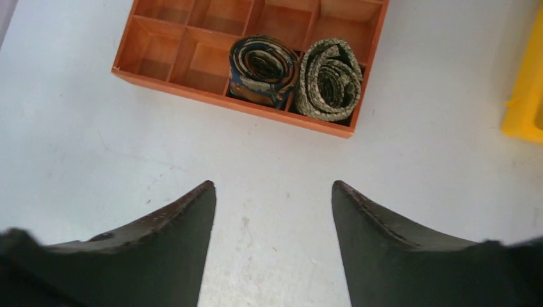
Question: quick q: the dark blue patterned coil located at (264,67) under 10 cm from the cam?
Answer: nope

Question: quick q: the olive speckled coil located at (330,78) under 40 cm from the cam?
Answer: yep

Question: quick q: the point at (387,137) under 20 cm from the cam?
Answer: nope

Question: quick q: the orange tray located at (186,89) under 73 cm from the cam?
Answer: yep

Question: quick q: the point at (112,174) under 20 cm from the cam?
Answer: nope

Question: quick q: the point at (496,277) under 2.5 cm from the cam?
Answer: nope

